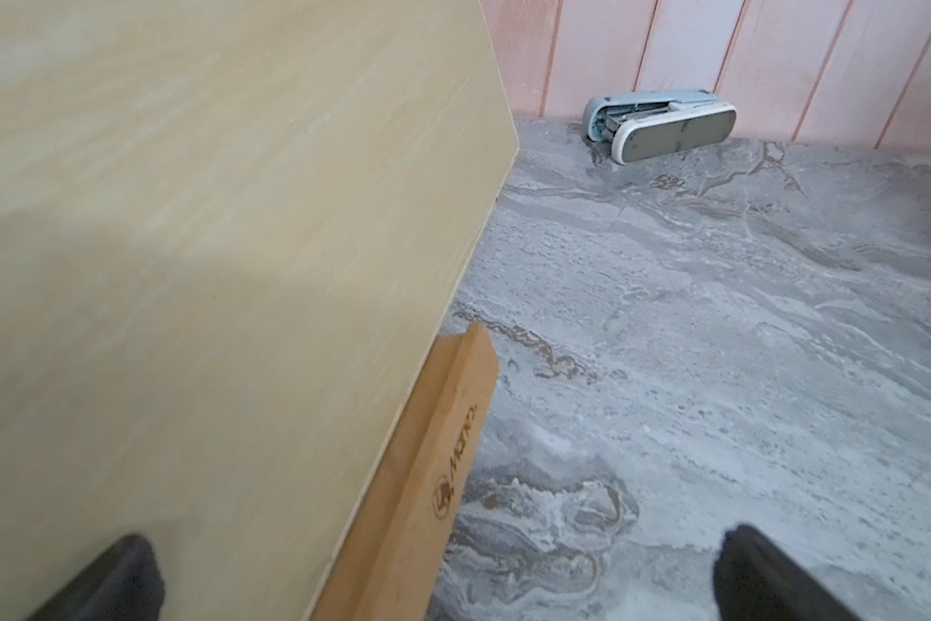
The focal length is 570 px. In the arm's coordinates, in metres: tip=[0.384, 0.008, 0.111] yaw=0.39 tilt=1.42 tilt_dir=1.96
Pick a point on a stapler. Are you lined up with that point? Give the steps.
Stapler: pixel (659, 130)
Going straight down, the gripper lands: below the picture
Error right in the picture ≈ 0.150 m
Error up in the picture ≈ 0.299 m
Picture right, in the arm's axes = (cos(yaw), sin(yaw)) = (cos(0.39), sin(0.39)) = (0.925, 0.380)
Picture up, in the arm's axes = (-sin(yaw), cos(yaw)) = (-0.380, 0.925)
Move = error right × picture right + error up × picture up = 0.150 × (0.925, 0.380) + 0.299 × (-0.380, 0.925) = (0.025, 0.334) m
Target = tip + move = (0.384, 0.008) + (0.025, 0.334) = (0.409, 0.342) m
Distance to move = √(0.025² + 0.334²) = 0.335 m
Lined up (within 0.02 m)? 0.335 ≥ 0.02, so no
